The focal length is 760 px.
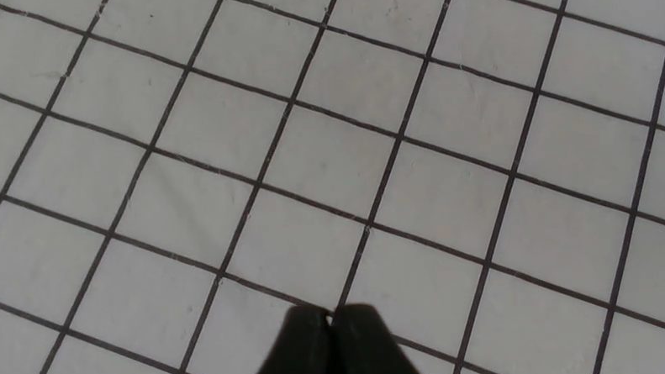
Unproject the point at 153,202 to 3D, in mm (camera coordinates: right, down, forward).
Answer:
(-73, 6, 310)

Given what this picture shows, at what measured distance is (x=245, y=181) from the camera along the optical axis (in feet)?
1.029

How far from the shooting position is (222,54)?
1.090ft

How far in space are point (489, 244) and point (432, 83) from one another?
0.074 meters

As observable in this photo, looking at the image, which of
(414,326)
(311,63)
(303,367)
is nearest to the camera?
(303,367)

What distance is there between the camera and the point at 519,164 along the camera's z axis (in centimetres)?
31.9

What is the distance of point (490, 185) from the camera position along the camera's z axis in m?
0.316

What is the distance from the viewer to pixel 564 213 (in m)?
0.313

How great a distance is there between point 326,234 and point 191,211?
0.056m

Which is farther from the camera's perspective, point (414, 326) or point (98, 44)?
point (98, 44)

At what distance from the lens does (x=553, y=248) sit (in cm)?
30.8

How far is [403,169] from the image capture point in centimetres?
31.7

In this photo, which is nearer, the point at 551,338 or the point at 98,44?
the point at 551,338

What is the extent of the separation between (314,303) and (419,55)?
0.389ft

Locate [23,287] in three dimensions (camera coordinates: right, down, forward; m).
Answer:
(-0.121, 0.039, 0.297)

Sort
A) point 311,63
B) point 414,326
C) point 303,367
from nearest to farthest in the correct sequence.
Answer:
point 303,367 → point 414,326 → point 311,63

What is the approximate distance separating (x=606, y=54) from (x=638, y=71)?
1.5cm

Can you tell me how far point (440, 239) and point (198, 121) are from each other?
113mm

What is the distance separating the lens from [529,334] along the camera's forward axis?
297 millimetres

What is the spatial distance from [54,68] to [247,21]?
0.285 ft

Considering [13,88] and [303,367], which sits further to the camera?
[13,88]

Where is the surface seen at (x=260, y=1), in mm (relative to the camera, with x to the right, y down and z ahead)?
(-33, -84, 341)

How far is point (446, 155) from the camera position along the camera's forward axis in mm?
319
